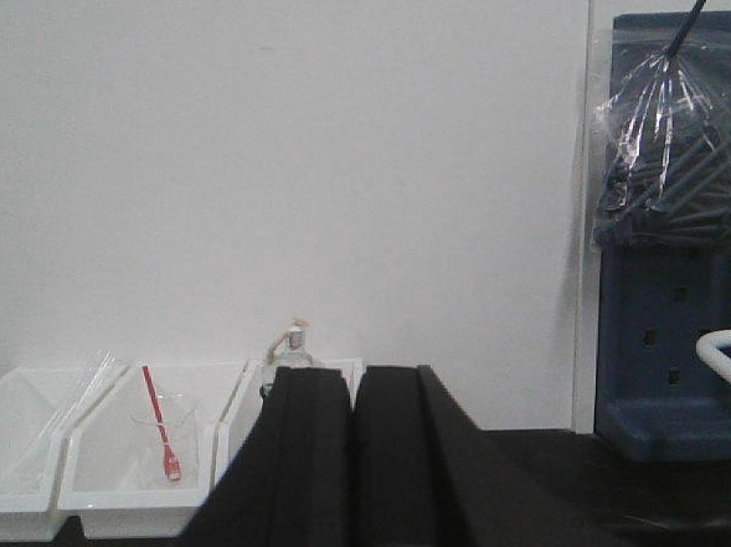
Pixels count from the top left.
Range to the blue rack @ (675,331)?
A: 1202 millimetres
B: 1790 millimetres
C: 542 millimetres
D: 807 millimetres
D
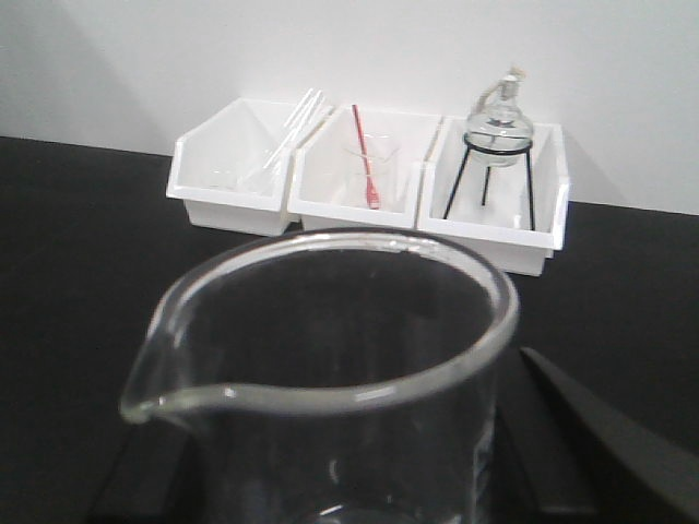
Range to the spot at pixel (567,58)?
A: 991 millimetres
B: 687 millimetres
B
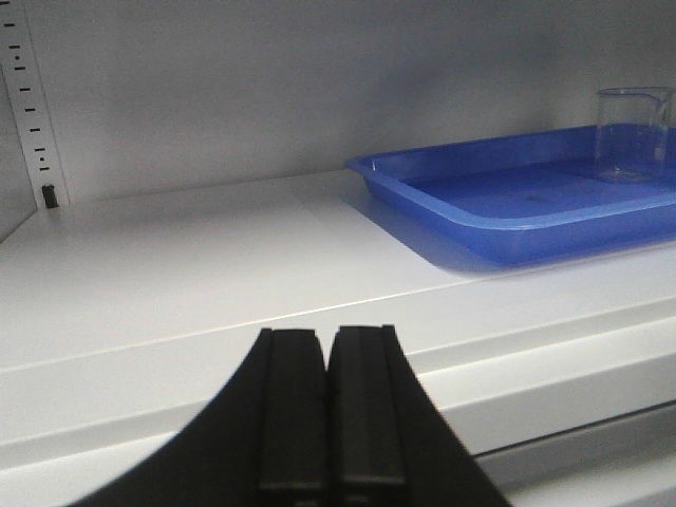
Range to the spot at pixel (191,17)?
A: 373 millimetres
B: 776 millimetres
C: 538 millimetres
C
